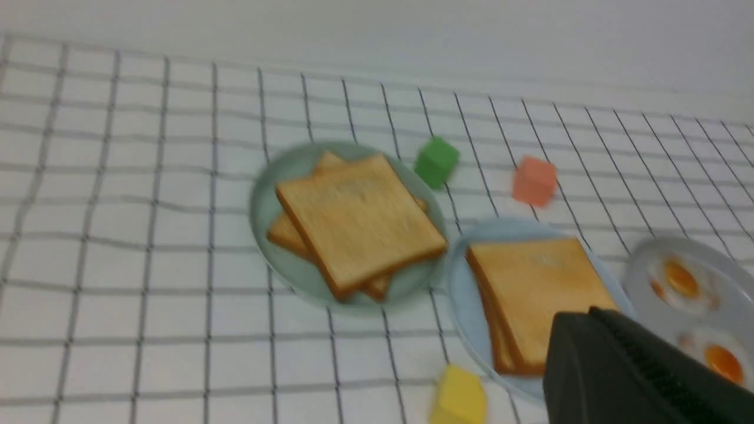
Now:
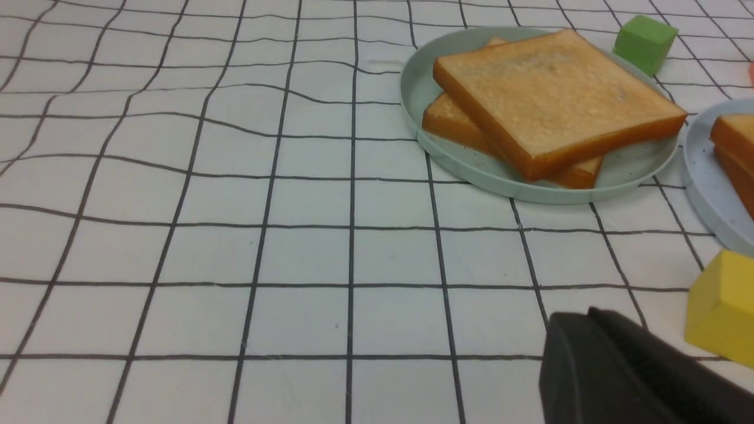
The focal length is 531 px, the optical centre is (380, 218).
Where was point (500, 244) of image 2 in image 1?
[316, 350]
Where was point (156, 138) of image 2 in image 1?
[41, 256]
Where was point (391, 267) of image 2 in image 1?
[236, 371]
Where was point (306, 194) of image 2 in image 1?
[172, 307]
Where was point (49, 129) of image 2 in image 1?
out of view
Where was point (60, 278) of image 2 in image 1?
out of view
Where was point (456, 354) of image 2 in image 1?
out of view
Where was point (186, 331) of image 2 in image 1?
out of view
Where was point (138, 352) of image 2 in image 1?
out of view
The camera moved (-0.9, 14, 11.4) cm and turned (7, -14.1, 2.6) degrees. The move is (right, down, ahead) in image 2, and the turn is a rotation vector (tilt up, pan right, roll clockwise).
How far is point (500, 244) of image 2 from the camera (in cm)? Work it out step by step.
Same point in image 1: (316, 350)
Lens distortion: small
With the camera's turn undone = (316, 350) rotated by (-7, 14.1, -2.6) degrees = (455, 422)
Disparity in y = 422 − 244 = 178 px
Pixels from centre = 422 − 218 = 204 px
Depth = (focal length × move down − pixels from centre × move ahead) / disparity = (531 × 14 − 204 × 11.4) / 178 = (7434 − 2325.6) / 178 = 5108.4 / 178 = 28.7 cm
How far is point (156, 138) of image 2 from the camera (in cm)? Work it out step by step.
Same point in image 1: (41, 256)
Lens distortion: small
With the camera's turn undone = (41, 256) rotated by (-7, 14.1, -2.6) degrees = (202, 326)
Disparity in y = 326 − 138 = 188 px
Pixels from centre = 326 − 218 = 108 px
Depth = (focal length × move down − pixels from centre × move ahead) / disparity = (531 × 14 − 108 × 11.4) / 188 = (7434 − 1231.2) / 188 = 6202.8 / 188 = 33.0 cm
